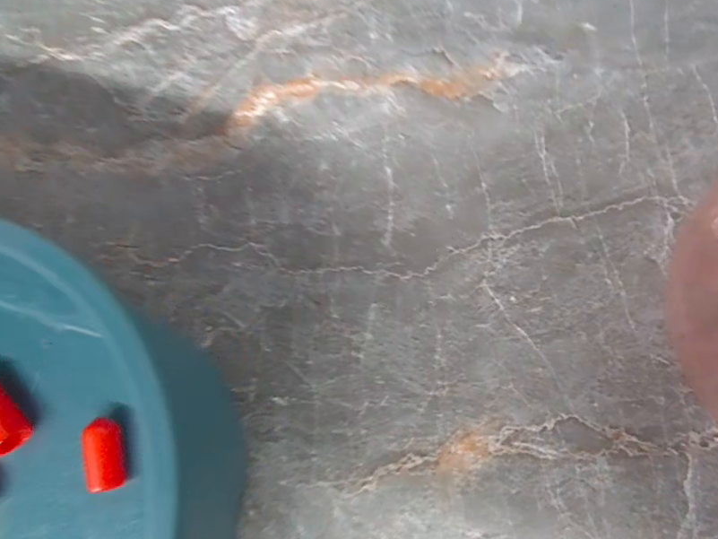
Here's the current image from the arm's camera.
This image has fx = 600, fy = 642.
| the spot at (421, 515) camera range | 0.160 meters. |
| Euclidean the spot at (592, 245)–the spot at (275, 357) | 0.095 meters. |
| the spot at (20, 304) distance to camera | 0.189 meters. |
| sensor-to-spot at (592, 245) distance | 0.166 meters. |
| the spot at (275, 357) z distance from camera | 0.176 meters. |
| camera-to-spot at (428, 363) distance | 0.168 meters. |
